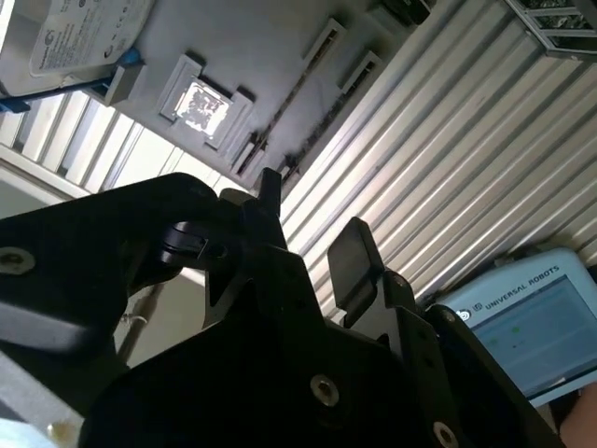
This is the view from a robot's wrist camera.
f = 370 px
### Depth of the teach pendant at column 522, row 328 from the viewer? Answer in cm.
It's roughly 40.5 cm from the lens.

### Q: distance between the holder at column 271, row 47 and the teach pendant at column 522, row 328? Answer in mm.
approx 389 mm

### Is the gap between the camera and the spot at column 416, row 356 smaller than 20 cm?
yes

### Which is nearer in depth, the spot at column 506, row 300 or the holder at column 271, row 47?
The holder at column 271, row 47 is in front.

